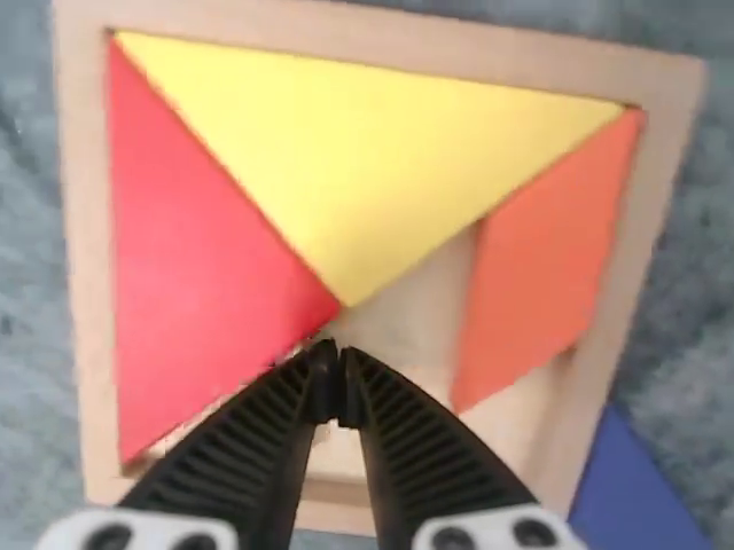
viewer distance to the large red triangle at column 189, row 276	4.4 in
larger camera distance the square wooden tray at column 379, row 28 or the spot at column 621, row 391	the spot at column 621, row 391
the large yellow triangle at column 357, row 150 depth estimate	4.0 in
